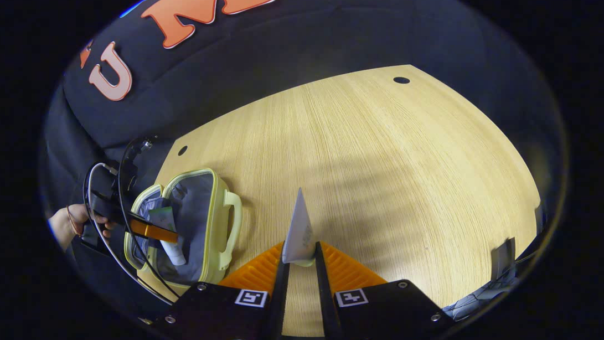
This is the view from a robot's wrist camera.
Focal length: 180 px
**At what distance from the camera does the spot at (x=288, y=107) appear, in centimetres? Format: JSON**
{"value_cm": 52.5}

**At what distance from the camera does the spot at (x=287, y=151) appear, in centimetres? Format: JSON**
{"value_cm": 41.9}

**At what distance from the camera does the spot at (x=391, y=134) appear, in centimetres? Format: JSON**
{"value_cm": 35.2}

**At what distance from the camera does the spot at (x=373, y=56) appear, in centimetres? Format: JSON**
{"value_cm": 46.8}

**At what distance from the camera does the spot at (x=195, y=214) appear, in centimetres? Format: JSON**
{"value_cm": 36.6}

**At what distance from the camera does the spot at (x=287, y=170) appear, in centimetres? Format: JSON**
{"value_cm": 38.4}

